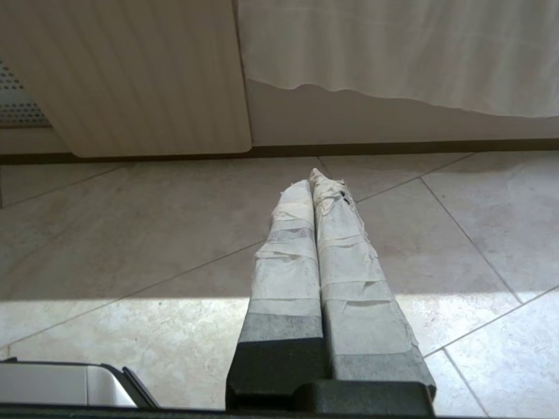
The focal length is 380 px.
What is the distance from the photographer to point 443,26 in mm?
622

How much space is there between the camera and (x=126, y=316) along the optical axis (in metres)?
0.732

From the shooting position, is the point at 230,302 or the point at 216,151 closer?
the point at 230,302

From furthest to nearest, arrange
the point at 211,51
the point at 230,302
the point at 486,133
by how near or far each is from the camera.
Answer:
1. the point at 486,133
2. the point at 230,302
3. the point at 211,51

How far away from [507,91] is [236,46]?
523 mm

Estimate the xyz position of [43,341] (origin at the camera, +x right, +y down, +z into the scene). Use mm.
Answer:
(-440, 247, 711)

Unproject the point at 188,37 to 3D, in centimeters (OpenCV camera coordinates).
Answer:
(-14.9, -28.2, 62.4)

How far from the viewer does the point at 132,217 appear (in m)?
0.853

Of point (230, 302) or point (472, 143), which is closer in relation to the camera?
point (230, 302)

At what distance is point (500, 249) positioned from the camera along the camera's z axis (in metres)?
0.779

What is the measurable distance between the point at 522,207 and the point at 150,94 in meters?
0.818

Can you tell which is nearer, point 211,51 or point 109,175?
point 211,51

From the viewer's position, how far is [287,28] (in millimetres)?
620

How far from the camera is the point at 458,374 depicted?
2.148ft

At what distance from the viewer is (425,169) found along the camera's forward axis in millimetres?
894

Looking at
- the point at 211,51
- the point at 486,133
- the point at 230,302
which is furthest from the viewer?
the point at 486,133

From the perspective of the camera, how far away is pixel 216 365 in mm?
677

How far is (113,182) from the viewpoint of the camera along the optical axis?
90.8cm

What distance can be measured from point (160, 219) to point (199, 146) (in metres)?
0.184

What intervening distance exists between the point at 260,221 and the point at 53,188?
1.657 ft

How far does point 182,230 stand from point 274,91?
350mm

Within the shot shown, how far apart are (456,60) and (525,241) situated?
0.404 metres

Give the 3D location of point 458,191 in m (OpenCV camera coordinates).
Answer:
(0.406, -0.041, 0.859)
